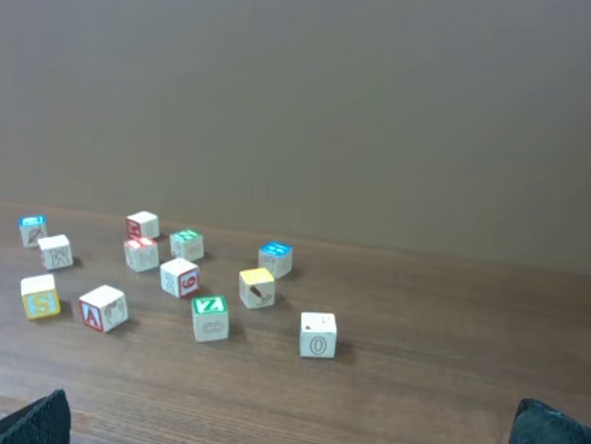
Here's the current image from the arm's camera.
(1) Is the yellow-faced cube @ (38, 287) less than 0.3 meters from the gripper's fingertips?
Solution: No
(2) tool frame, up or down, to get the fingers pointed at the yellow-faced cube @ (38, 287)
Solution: Down
